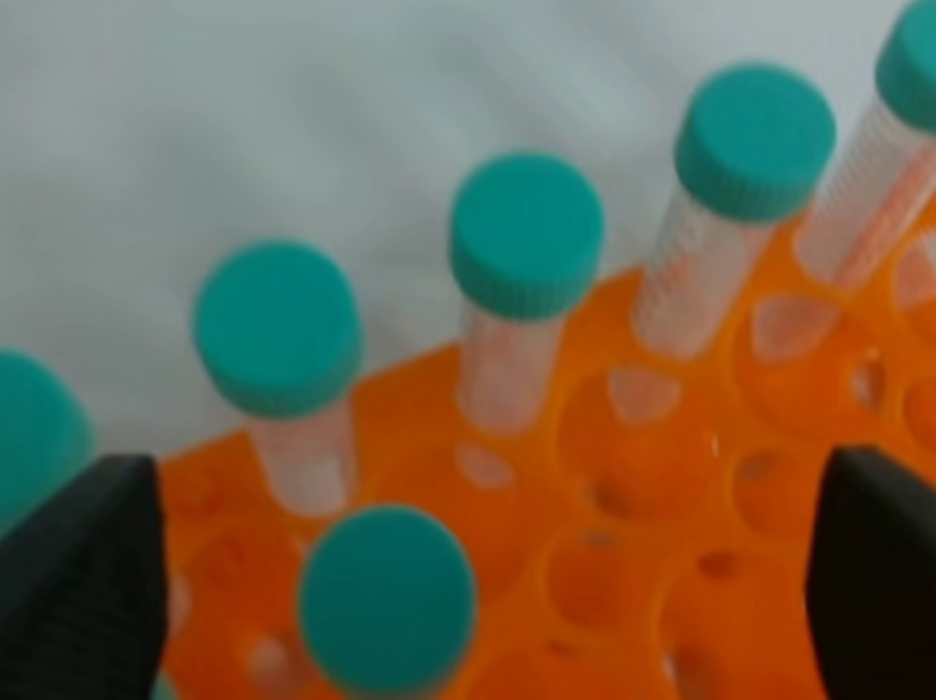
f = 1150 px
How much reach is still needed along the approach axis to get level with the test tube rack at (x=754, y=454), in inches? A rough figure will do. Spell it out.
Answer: Three inches
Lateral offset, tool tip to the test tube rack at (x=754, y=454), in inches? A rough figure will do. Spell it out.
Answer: Two inches to the right
